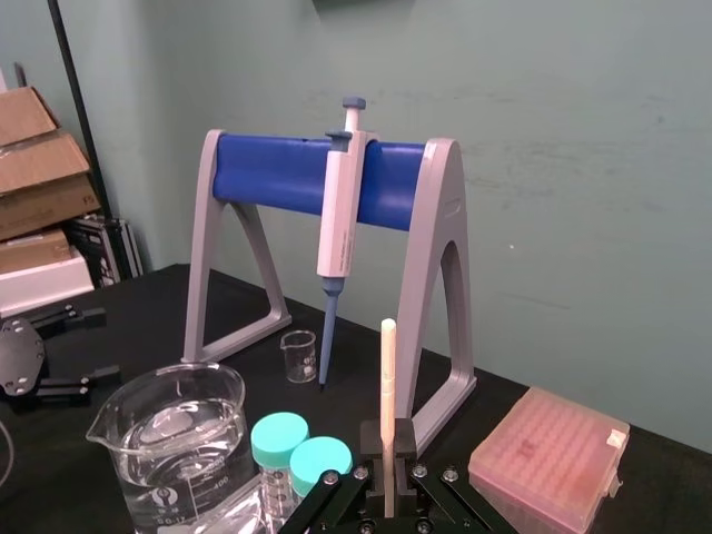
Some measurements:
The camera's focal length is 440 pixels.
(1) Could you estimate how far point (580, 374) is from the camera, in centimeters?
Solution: Approx. 73.0 cm
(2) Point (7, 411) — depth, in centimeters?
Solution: Approx. 47.3 cm
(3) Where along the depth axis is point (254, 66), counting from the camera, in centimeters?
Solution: Approx. 98.2 cm
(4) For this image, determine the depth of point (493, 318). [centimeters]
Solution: Approx. 80.1 cm
